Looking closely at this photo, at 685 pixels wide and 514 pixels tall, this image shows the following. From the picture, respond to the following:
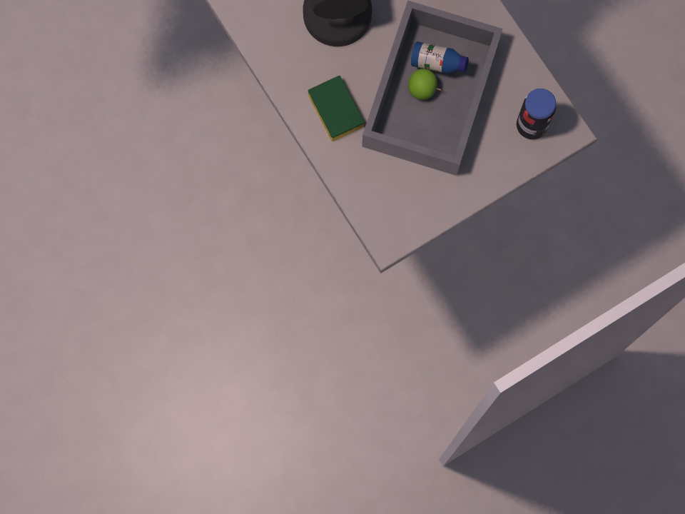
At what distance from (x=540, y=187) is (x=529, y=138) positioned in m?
0.935

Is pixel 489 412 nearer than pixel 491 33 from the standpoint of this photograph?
Yes

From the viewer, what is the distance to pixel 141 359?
11.961ft

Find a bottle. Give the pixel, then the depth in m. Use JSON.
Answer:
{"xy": [437, 58], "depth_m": 2.802}

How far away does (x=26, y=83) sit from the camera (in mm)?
3822

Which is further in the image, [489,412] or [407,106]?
[407,106]

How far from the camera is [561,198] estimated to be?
374.6 centimetres

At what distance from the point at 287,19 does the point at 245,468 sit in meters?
1.239

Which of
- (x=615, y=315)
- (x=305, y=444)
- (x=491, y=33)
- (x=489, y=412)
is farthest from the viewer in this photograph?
(x=305, y=444)

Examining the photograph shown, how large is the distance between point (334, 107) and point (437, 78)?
0.223m

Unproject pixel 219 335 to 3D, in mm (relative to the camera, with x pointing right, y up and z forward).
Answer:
(-321, -204, 3660)

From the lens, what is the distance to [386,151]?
2821mm

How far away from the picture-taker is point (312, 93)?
9.303 feet

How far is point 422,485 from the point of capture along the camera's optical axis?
357.0cm

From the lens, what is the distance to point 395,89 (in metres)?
2.866

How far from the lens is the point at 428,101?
2.860 m

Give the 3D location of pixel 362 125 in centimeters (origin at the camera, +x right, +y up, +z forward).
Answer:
(4.0, 26.6, 283.2)

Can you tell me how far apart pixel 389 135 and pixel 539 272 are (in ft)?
3.270
